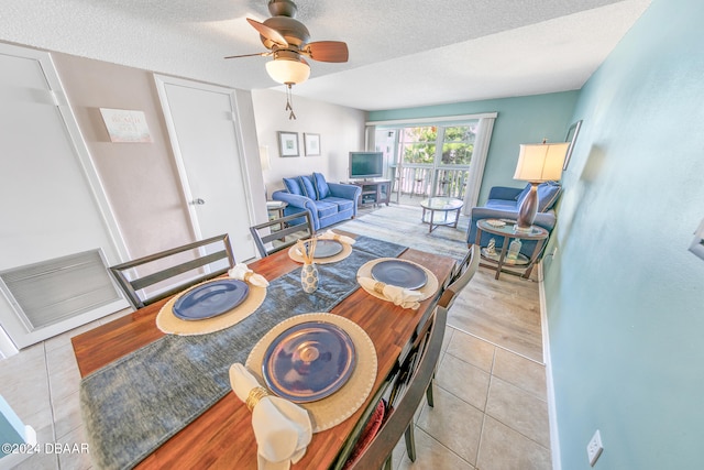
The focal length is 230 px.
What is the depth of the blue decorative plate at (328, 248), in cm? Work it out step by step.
Edges: (314, 250), (342, 250)
Actual span ≈ 18.7 cm
Span in pixels = 342 − 314 = 28 px
Distance from the camera = focal length × actual span ÷ span in pixels = 230 × 18.7 ÷ 28 = 153.6 cm
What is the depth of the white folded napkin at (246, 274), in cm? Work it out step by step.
Edges: (228, 270), (268, 283)
Actual span ≈ 21.6 cm
Span in pixels = √((268 − 228)² + (283 − 270)²) = 42 px
Distance from the camera = focal length × actual span ÷ span in pixels = 230 × 21.6 ÷ 42 = 118.3 cm
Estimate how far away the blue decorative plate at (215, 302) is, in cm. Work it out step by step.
Edges: (173, 313), (248, 287)
Actual span ≈ 35.5 cm
Span in pixels = √((248 − 173)² + (313 − 287)²) = 79 px
Distance from the camera = focal length × actual span ÷ span in pixels = 230 × 35.5 ÷ 79 = 103.4 cm
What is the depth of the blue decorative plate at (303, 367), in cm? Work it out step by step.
Edges: (262, 361), (356, 361)
Actual span ≈ 30.0 cm
Span in pixels = 356 − 262 = 94 px
Distance from the camera = focal length × actual span ÷ span in pixels = 230 × 30.0 ÷ 94 = 73.4 cm
